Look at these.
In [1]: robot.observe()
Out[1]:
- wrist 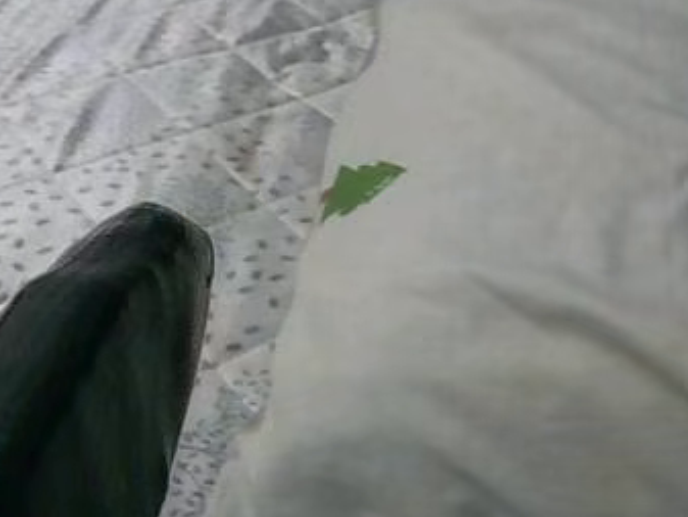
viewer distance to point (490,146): 33.9 cm
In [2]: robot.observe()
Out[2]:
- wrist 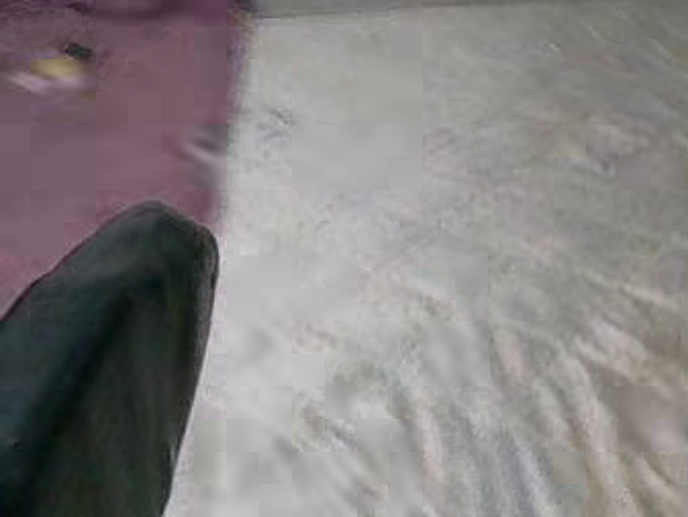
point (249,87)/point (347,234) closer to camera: Point (347,234)
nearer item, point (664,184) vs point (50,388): Point (50,388)
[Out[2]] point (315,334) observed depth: 71.3 cm
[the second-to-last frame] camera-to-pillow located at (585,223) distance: 29.3 cm
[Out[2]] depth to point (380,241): 81.2 cm
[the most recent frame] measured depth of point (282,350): 70.0 cm
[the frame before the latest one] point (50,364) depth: 6.8 cm
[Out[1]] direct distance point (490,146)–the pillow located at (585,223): 6.3 cm
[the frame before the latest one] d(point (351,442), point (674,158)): 15.9 cm
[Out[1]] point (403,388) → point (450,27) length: 21.1 cm
